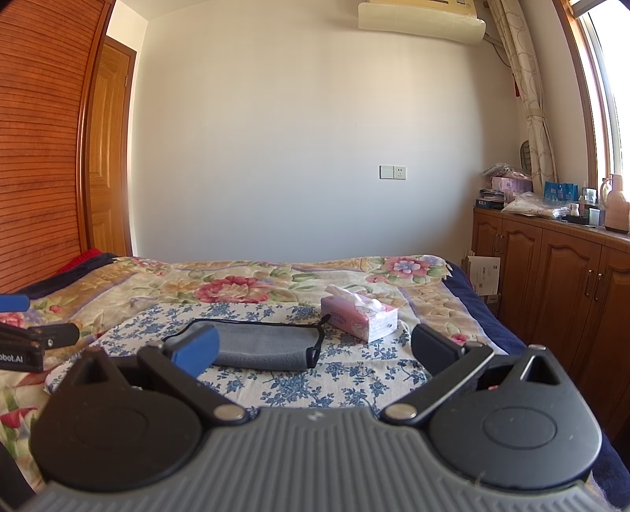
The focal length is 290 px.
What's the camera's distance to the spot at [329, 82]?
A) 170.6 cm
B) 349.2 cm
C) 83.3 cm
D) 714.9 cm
A

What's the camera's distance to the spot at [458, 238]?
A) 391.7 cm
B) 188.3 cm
B

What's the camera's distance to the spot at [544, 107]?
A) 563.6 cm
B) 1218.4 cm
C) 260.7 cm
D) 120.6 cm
D

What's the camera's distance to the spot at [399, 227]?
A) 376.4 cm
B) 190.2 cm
B

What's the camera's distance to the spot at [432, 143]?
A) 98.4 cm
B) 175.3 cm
B

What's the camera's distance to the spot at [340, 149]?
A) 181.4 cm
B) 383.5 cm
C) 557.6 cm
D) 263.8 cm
A

